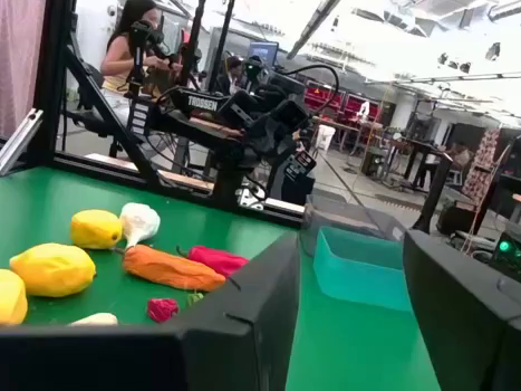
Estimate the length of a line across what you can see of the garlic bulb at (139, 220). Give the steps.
Physical span ≈ 5.4 cm
Edge pixels: (136, 204), (144, 240)
Span in pixels = √((144 - 136)² + (240 - 204)²) = 37 px
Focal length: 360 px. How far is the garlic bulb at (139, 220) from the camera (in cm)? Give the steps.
Depth = focal length · physical span / span in pixels = 360 · 5.4 / 37 = 52.5 cm
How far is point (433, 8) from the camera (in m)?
4.61
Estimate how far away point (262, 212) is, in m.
0.77
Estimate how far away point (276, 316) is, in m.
0.08
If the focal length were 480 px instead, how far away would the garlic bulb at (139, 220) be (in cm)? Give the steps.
Depth = focal length · physical span / span in pixels = 480 · 5.4 / 37 = 70.1 cm
